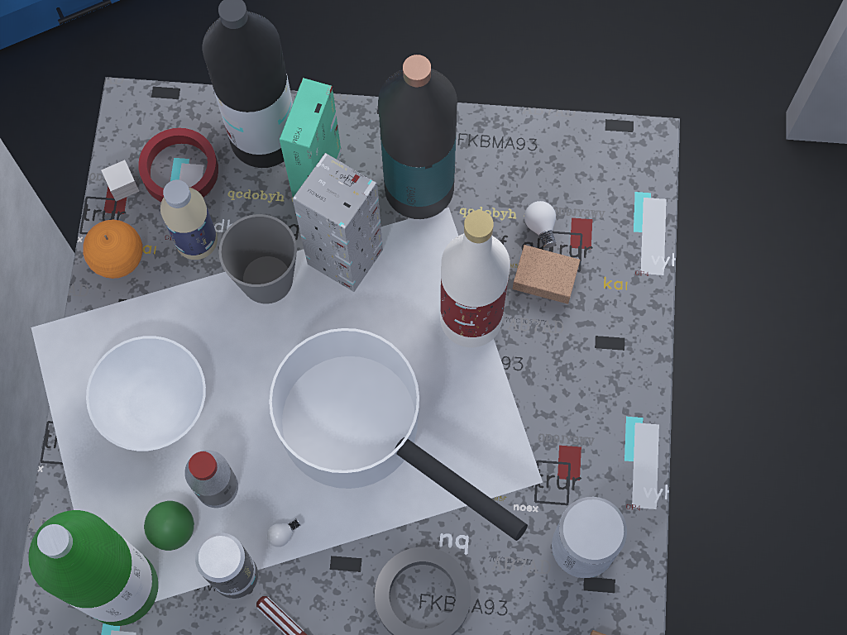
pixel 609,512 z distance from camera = 5.2 feet
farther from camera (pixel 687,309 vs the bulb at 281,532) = Pixel 687,309
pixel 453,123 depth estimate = 5.3 feet
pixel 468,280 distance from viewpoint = 5.1 feet
